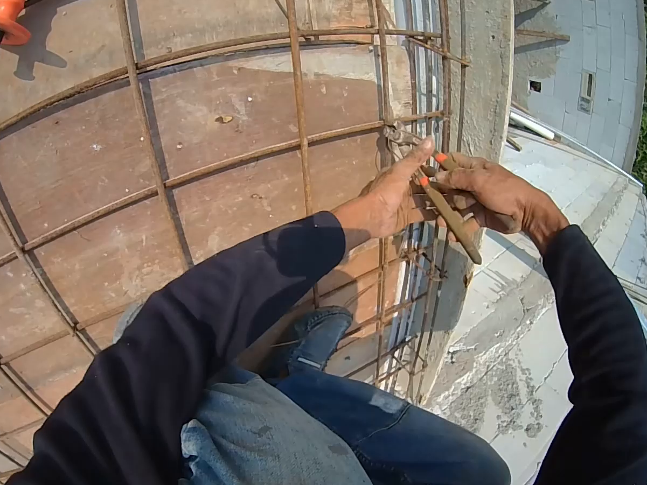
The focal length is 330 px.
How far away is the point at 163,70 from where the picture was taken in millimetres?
286

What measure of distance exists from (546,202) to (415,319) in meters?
0.596

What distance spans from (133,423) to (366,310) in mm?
579

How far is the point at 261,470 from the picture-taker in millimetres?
120

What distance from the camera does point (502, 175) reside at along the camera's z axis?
0.308 metres

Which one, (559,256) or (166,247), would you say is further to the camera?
(166,247)

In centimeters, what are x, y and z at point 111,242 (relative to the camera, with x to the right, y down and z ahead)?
(-24.6, -0.3, 33.0)

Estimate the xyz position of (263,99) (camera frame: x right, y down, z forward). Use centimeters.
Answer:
(-6.9, -17.1, 36.6)

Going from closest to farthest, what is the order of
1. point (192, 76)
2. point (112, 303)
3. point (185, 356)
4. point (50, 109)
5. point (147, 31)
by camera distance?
point (185, 356) < point (50, 109) < point (147, 31) < point (192, 76) < point (112, 303)

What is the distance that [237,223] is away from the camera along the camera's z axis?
1.373 ft

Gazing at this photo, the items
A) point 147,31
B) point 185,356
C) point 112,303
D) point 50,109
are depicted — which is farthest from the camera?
point 112,303

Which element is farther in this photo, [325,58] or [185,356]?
[325,58]

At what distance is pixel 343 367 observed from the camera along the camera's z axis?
2.407 feet

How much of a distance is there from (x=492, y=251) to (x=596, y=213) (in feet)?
4.865

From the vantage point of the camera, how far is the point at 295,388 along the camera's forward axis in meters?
0.481

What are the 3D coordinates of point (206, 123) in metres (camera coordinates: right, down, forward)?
(-0.129, -0.136, 0.340)

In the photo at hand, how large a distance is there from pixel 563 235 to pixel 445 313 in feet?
1.560

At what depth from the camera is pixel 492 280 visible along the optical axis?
4.655 feet

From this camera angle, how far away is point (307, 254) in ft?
1.067

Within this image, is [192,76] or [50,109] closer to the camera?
[50,109]

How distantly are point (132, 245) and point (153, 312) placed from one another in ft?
0.493

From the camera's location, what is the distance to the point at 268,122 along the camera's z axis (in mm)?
383

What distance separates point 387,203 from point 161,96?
0.916ft
